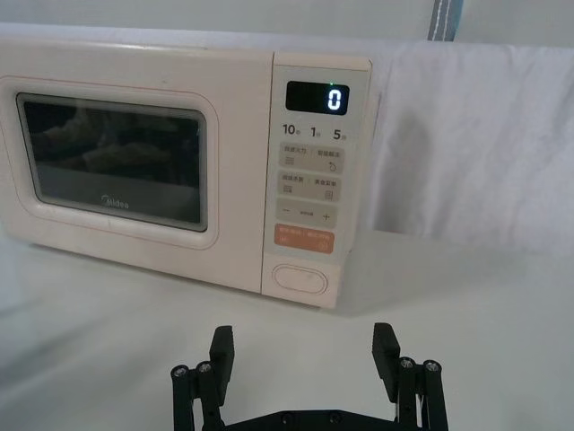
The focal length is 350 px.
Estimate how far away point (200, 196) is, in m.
0.360
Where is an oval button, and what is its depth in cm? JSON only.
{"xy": [302, 277], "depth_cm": 35.8}
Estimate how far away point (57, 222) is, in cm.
41.7
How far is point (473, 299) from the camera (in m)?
0.430
